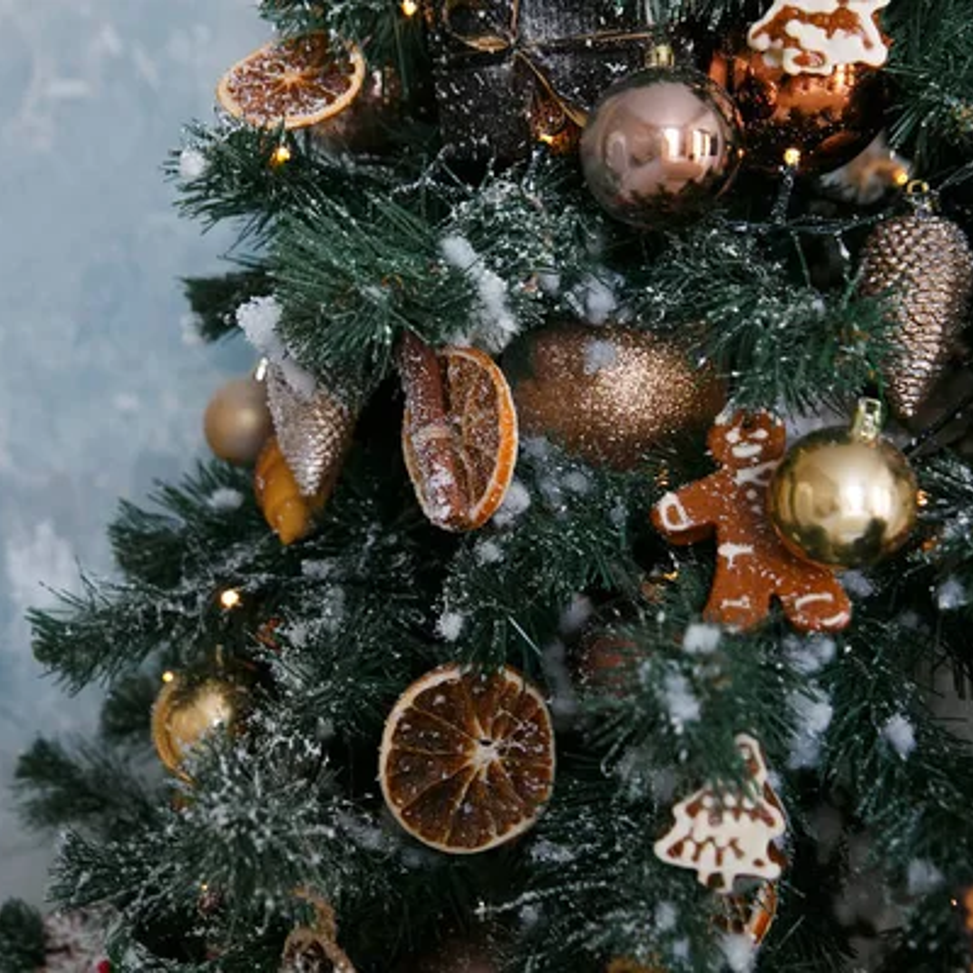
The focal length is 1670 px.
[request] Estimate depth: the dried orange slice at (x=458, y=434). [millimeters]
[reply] 712 millimeters.
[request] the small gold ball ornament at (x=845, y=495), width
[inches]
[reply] 2.5 inches.
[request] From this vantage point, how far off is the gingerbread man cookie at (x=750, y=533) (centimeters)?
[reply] 67.5 centimeters.
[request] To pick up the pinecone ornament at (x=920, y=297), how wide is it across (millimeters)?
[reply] 45 millimeters.
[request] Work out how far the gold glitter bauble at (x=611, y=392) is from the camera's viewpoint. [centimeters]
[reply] 72.9 centimeters.
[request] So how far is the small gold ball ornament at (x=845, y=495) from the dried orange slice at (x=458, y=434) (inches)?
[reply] 6.5 inches.
